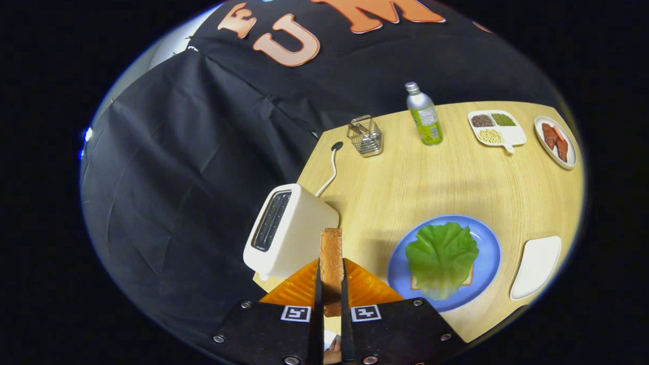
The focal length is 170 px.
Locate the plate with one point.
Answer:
(490, 257)

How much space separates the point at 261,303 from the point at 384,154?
0.51 meters

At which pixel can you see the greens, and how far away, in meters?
(442, 257), 0.215 meters

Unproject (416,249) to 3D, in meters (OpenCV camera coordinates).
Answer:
(0.164, 0.136, 0.258)

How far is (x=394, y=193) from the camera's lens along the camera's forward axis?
39.1 centimetres

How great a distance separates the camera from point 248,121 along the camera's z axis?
91.2 centimetres

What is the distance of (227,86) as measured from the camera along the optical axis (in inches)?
30.55

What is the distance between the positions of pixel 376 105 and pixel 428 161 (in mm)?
503

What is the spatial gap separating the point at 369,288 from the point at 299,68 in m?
0.91

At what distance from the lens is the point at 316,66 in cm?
61.1

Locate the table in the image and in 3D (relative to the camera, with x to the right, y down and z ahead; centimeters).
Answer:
(444,178), at (26.8, -1.4, 32.5)

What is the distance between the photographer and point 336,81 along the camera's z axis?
0.67 metres

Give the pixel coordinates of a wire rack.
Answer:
(365, 135)

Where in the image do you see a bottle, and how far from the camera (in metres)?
(424, 115), 0.319 metres

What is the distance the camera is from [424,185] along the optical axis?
1.151ft

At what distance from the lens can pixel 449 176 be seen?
0.32 meters

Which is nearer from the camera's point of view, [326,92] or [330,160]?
[330,160]

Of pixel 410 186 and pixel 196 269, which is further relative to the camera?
pixel 196 269

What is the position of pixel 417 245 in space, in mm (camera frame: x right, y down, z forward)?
(166, 129, 262)

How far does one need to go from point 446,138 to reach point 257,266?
1.844 ft

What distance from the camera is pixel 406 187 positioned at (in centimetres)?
38.0

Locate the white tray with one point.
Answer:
(536, 267)

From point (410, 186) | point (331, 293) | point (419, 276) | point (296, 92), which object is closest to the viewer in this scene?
point (331, 293)
